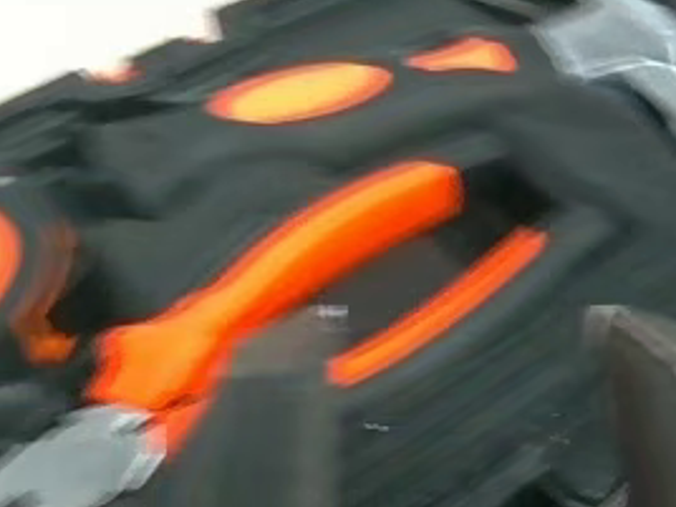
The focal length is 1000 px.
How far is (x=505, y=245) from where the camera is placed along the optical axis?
208 millimetres

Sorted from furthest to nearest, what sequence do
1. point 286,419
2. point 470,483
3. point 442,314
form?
point 442,314, point 470,483, point 286,419

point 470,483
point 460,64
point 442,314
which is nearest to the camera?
point 470,483

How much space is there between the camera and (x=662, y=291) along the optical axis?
0.186 m

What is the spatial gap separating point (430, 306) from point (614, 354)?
0.355 feet

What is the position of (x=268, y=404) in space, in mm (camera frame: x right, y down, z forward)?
(-5, 12, 76)

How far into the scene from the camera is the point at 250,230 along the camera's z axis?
21.5cm

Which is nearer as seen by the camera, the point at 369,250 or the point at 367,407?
the point at 367,407

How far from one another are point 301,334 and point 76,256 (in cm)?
13.5

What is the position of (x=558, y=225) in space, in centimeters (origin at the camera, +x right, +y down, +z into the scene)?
(4.7, -0.6, 20.8)

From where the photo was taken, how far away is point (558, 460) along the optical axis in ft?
0.542

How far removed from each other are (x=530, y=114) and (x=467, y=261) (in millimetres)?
46

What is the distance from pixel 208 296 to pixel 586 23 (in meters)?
0.129

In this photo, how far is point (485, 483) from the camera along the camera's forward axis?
0.162m

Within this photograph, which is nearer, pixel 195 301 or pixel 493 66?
pixel 195 301

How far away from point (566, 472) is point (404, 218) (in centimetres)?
7.2

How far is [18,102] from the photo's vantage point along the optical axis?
0.248 meters

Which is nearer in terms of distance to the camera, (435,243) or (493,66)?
(435,243)

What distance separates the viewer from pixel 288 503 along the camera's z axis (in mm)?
67

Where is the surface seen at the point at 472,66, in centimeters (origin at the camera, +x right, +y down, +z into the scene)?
(3.4, -4.6, 24.9)

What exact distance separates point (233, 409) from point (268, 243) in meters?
0.134

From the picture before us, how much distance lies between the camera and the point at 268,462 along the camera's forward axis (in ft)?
0.229

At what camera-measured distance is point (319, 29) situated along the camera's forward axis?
10.77 inches
